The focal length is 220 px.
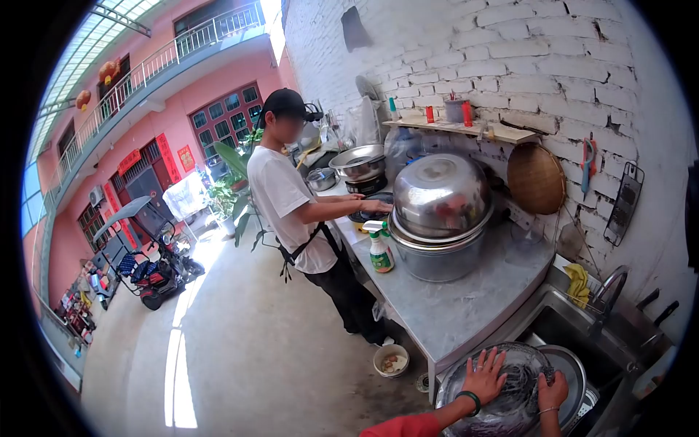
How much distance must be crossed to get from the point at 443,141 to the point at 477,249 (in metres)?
0.479

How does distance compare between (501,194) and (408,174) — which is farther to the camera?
(501,194)

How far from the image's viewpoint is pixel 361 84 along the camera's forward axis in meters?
1.470

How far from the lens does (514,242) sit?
69.4 centimetres

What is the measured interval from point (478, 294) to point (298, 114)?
980 mm

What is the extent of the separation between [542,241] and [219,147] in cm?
220.0

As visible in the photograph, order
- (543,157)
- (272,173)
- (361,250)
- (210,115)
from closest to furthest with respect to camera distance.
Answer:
(543,157)
(272,173)
(361,250)
(210,115)

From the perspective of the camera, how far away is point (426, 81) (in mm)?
949

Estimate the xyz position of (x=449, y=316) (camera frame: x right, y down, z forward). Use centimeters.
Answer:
(24.4, 28.2, 56.1)

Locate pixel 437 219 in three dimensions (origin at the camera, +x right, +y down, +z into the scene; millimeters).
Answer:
(216, 5, 632)

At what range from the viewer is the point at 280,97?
81.3 cm

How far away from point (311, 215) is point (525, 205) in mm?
870

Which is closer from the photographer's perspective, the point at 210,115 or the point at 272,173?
the point at 272,173

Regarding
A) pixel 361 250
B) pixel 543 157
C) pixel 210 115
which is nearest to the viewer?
pixel 543 157

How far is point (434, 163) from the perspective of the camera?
2.163 feet

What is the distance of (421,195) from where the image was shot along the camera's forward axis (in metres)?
0.584

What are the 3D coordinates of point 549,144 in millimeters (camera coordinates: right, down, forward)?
(629, -246, 529)

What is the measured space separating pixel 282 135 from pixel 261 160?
0.575ft

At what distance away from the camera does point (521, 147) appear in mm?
608

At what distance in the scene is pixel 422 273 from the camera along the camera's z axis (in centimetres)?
72.5

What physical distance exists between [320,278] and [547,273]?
1074mm

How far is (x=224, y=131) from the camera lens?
6328 millimetres
